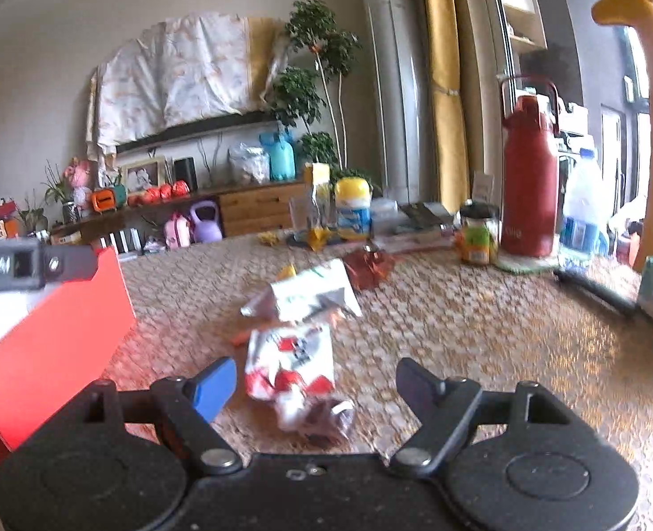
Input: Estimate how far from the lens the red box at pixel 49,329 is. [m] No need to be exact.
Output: Estimated at 0.20 m.
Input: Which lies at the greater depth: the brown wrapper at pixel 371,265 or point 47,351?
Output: Probably the brown wrapper at pixel 371,265.
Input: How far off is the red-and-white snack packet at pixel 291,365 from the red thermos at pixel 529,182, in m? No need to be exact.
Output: Somewhere around 0.44 m.
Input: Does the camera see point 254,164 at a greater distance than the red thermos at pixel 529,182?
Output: yes
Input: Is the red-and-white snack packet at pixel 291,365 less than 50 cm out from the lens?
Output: yes
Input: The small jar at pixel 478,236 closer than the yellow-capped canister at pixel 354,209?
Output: yes
